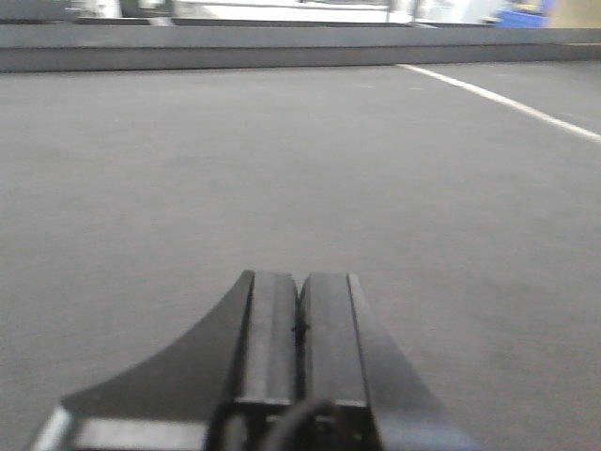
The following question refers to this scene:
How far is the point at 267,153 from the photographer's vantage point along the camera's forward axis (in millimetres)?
563

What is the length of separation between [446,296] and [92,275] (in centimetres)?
26.2

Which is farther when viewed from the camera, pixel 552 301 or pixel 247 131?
pixel 247 131

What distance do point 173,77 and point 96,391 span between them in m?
0.863

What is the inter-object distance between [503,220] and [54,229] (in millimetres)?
419

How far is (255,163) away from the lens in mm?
536

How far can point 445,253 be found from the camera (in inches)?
15.73

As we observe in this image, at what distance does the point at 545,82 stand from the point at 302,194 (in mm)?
877

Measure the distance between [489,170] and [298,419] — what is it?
573 mm

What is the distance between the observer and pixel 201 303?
0.308 m

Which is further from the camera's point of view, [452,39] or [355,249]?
[452,39]

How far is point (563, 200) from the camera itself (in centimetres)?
51.5

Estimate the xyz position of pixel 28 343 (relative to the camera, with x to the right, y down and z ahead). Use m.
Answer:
(-0.160, 0.085, 0.285)

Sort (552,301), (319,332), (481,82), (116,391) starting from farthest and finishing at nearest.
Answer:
(481,82), (552,301), (319,332), (116,391)

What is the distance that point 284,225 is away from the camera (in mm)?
422

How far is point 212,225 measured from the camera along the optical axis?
1.313 feet

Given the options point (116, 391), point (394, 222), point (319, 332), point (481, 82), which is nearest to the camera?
point (116, 391)

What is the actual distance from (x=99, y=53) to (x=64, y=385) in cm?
75.9

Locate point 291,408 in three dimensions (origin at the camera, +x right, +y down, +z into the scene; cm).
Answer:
(0.0, 3.5, 7.9)

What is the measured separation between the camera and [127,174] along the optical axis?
1.623 ft

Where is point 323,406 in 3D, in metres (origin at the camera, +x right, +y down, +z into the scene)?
(0.006, 0.033, 0.077)

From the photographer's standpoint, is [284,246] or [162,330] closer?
[162,330]

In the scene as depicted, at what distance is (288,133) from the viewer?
62.8 cm
